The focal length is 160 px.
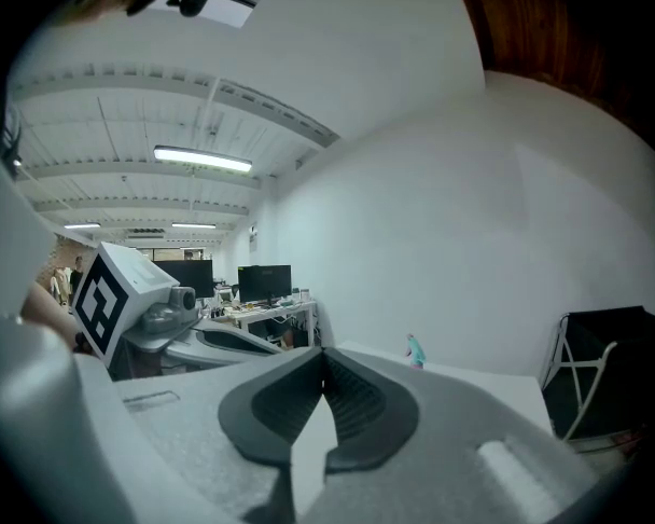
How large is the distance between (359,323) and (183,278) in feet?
5.593

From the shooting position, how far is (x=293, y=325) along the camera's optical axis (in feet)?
6.540

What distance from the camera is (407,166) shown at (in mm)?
1159

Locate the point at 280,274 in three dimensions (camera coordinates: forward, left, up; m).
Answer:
(1.769, 0.524, -0.138)

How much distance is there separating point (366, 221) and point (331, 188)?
0.655m

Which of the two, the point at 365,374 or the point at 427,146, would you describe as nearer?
the point at 365,374

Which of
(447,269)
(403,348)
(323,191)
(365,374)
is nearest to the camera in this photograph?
(365,374)

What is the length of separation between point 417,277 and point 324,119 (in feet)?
5.328

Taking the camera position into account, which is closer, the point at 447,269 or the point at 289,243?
the point at 447,269

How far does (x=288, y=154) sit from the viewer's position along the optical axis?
219.4 centimetres

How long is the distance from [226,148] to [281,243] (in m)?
1.648

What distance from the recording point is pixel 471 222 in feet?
2.849

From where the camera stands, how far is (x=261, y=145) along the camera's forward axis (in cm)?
189.8

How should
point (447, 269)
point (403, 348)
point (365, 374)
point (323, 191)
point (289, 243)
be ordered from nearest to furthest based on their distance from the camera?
point (365, 374), point (447, 269), point (403, 348), point (323, 191), point (289, 243)

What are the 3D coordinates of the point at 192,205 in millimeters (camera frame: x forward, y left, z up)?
(2851, 2953, 1263)

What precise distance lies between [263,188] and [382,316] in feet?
9.214

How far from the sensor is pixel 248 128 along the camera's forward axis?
1.566m

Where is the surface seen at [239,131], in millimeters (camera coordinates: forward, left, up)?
(1563, 1084, 1639)

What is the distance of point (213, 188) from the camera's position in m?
2.800

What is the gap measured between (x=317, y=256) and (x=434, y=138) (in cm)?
165.7

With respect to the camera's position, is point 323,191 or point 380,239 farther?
point 323,191

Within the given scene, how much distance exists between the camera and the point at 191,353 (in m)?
0.090

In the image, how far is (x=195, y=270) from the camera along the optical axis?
48.21 inches
